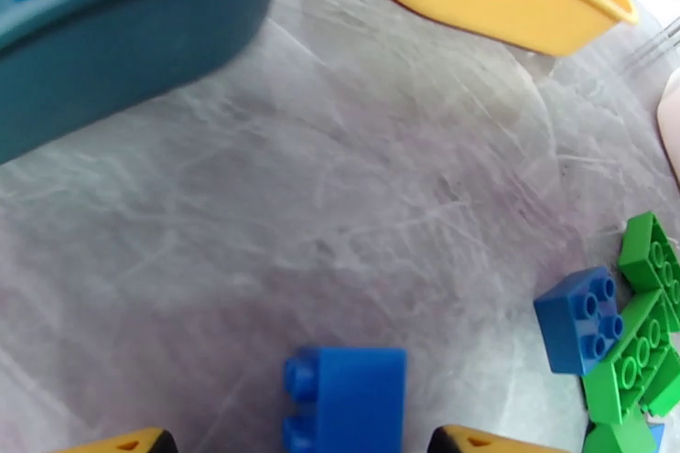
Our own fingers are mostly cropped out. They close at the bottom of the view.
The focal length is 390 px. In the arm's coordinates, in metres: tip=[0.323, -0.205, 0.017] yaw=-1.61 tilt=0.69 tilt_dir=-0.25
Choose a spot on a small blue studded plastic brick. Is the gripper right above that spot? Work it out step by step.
Small blue studded plastic brick: pixel (351, 419)
Spot straight below the gripper: (314, 447)
Error right in the image ~ 0.005 m
Error up in the image ~ 0.010 m
Image right, in the arm's axes = (cos(yaw), sin(yaw)) = (cos(-1.61), sin(-1.61)) = (-0.039, -0.999)
Image up, in the arm's axes = (-sin(yaw), cos(yaw)) = (0.999, -0.039)
Move = error right * image right + error up * image up = 0.005 * (-0.039, -0.999) + 0.010 * (0.999, -0.039) = (0.010, -0.005) m
New position = tip + move = (0.323, -0.205) + (0.010, -0.005) = (0.333, -0.210) m
Distance to move = sqrt(0.010**2 + (-0.005)**2) = 0.011 m
Lined up (within 0.02 m)? 0.011 < 0.02, so yes
